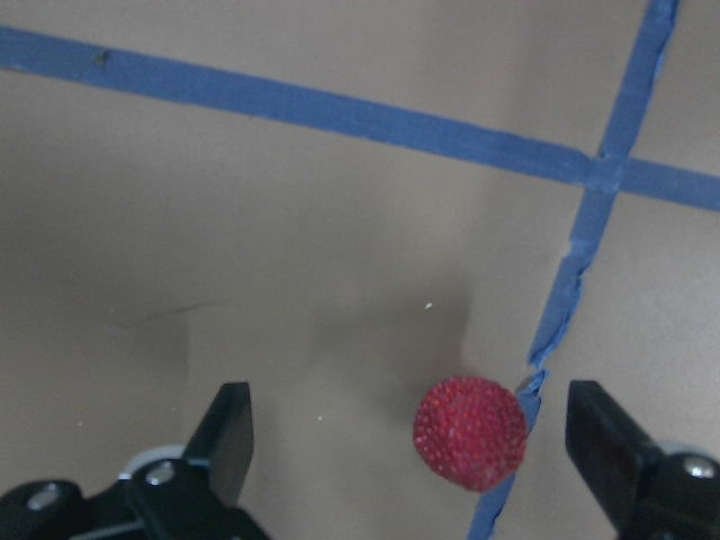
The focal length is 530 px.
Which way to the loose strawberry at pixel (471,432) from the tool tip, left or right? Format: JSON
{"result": "right"}
